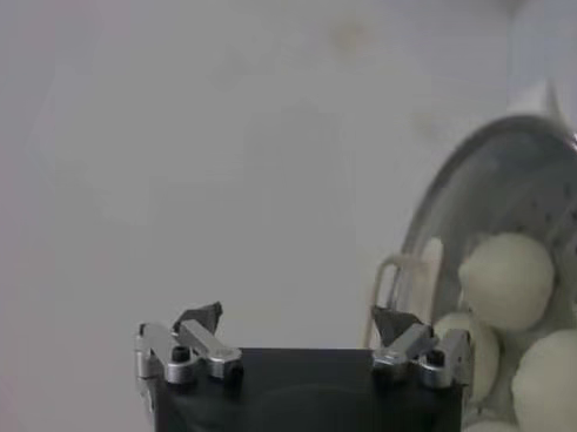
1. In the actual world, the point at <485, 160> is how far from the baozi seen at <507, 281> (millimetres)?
102 millimetres.
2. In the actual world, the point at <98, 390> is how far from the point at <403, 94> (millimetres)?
668 millimetres.
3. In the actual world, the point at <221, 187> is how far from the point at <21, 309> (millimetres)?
353 millimetres.
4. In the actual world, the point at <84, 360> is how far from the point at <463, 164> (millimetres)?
565 millimetres.
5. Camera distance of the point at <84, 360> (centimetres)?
55.8 centimetres.
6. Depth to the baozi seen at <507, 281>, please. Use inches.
11.1 inches.
